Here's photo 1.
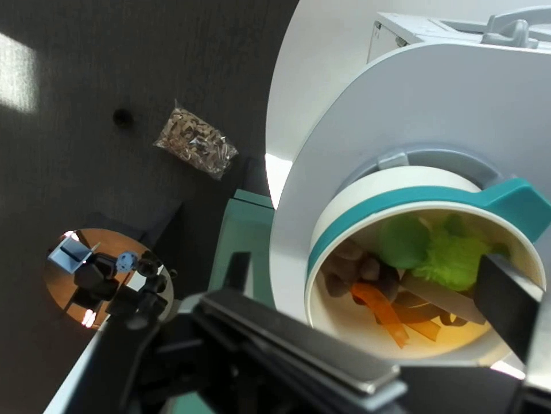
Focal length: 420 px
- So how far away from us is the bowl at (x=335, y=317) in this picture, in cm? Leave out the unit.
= 27
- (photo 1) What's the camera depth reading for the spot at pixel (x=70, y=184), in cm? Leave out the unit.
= 172
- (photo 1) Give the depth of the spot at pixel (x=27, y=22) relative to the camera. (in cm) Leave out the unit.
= 144
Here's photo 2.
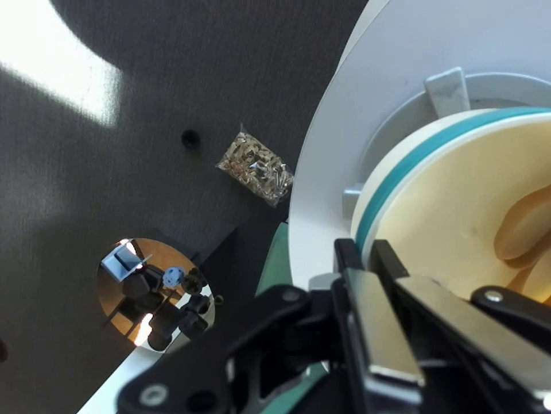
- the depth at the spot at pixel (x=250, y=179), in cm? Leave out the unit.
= 153
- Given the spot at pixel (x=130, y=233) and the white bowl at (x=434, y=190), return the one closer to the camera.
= white bowl at (x=434, y=190)
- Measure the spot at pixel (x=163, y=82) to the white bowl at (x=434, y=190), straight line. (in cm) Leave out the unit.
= 154
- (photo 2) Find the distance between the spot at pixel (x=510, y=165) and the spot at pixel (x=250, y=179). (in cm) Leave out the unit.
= 137
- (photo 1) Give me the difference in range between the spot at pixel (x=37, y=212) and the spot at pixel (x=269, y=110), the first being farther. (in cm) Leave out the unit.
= 108
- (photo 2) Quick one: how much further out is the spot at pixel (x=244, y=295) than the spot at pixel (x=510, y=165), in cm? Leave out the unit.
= 162
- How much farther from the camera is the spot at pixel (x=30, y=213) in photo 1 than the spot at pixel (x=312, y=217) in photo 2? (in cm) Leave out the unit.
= 155
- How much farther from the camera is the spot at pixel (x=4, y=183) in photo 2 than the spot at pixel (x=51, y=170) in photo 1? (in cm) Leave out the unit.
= 26
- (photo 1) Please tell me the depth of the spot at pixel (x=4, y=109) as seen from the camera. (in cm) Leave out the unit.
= 161
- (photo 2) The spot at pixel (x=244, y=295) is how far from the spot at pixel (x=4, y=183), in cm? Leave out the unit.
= 122
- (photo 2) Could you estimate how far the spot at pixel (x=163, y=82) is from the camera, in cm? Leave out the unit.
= 157
